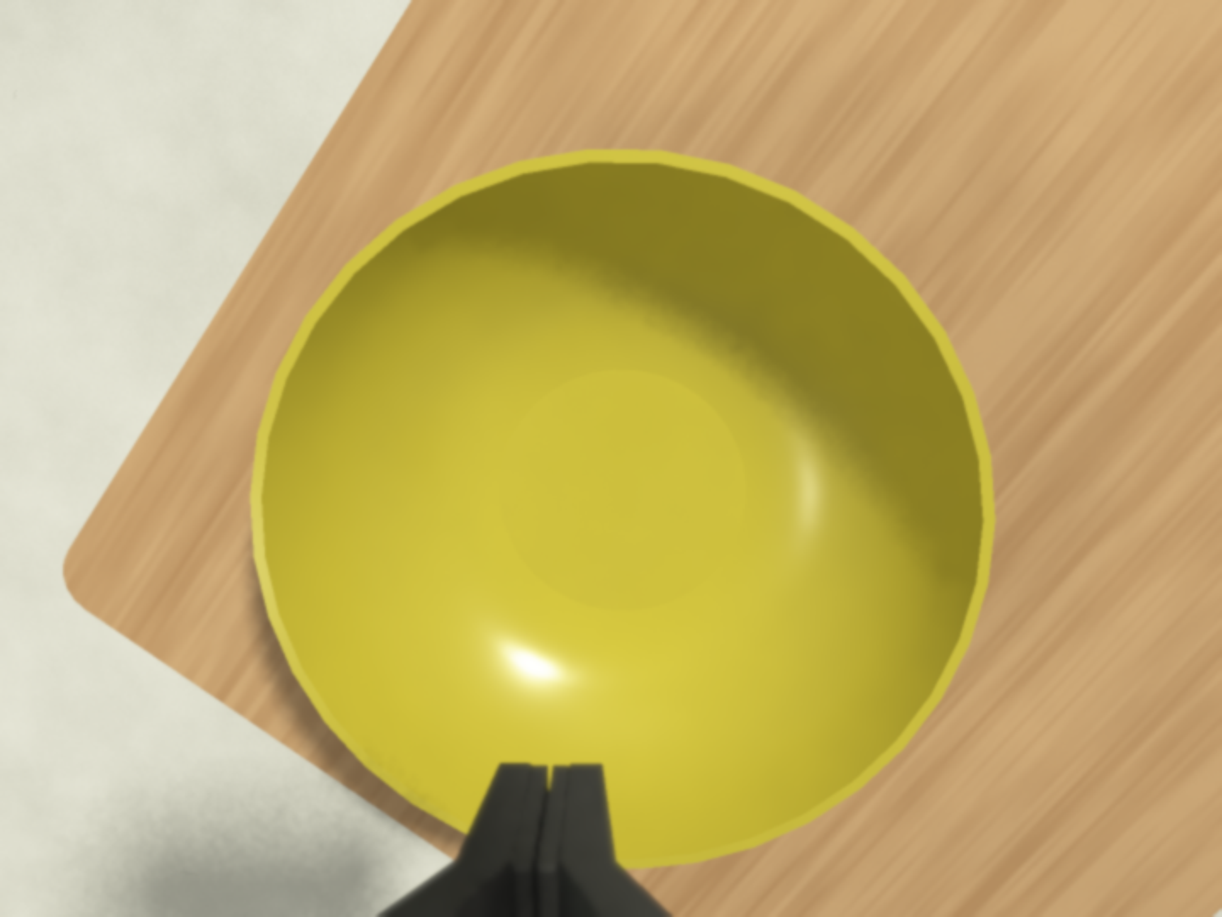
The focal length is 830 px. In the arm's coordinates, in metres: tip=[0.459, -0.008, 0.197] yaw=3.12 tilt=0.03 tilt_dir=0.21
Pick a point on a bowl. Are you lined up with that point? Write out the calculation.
Bowl: pixel (625, 500)
Spot straight below the gripper: (609, 519)
Gap right in the picture: about 0.005 m
Gap up in the picture: about 0.007 m
Picture right, in the arm's axes = (cos(yaw), sin(yaw)) = (cos(3.12), sin(3.12)) = (-1.000, 0.022)
Picture up, in the arm's axes = (-sin(yaw), cos(yaw)) = (-0.022, -1.000)
Move = gap right * picture right + gap up * picture up = 0.005 * (-1.000, 0.022) + 0.007 * (-0.022, -1.000) = (-0.005, -0.007) m
Target = tip + move = (0.459, -0.008) + (-0.005, -0.007) = (0.454, -0.015) m
Distance to move = sqrt((-0.005)^2 + (-0.007)^2) = 0.009 m
Lined up (within 0.02 m)? 0.009 < 0.02, so yes
